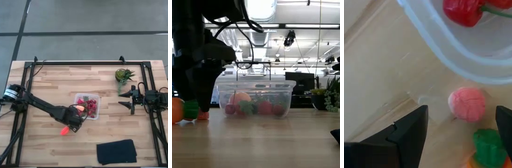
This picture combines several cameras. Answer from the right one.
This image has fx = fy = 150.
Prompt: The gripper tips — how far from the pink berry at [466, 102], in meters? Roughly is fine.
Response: Something like 0.01 meters.

